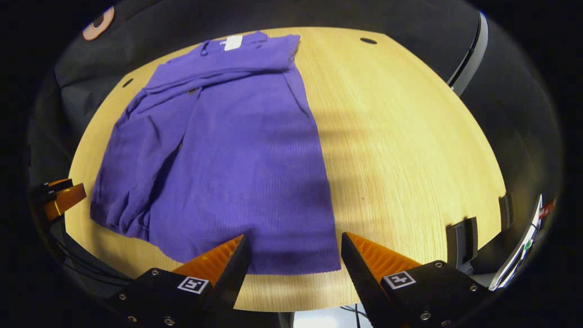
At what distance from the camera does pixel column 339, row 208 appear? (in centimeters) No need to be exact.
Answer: Approximately 18 centimeters.
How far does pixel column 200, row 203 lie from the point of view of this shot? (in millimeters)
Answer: Approximately 175 millimeters.
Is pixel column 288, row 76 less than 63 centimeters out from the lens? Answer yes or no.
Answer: Yes.
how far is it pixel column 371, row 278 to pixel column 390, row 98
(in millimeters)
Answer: Approximately 305 millimeters.
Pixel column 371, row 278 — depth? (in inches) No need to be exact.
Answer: Approximately 3 inches.
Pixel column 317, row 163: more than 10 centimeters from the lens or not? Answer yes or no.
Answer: Yes.
